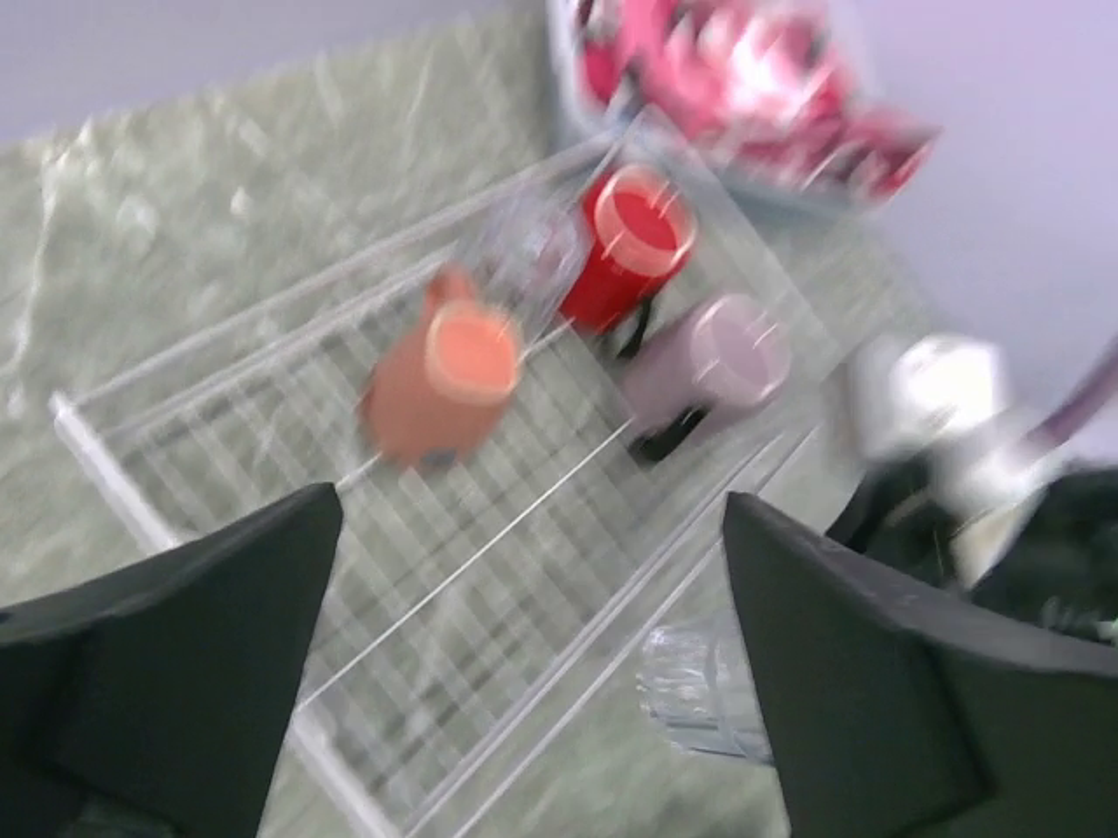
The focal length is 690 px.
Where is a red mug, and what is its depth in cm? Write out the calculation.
Position in the image: (638, 217)
Edge pixels: (578, 327), (663, 179)
Apparent size = √((663 − 578)² + (327 − 179)²) = 171 px
True size ≈ 11.9 cm
Depth = focal length × true size / apparent size = 690 × 11.9 / 171 = 48.0 cm
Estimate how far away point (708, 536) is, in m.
0.560
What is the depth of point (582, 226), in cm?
44.5
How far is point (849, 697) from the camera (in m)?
0.085
